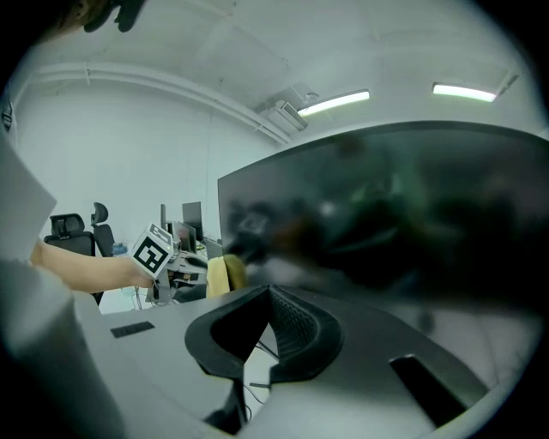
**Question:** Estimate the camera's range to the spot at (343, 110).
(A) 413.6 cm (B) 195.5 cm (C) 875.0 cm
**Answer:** (B) 195.5 cm

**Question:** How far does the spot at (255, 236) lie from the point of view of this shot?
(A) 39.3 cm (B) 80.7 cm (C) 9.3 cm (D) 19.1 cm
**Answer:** (D) 19.1 cm

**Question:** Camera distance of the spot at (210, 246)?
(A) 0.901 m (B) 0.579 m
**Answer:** (B) 0.579 m

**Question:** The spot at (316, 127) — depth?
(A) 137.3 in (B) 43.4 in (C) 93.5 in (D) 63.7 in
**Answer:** (C) 93.5 in

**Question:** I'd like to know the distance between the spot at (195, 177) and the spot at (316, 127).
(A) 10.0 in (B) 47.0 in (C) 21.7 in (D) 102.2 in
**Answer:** (D) 102.2 in

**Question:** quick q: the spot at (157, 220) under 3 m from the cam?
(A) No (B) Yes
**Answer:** (B) Yes

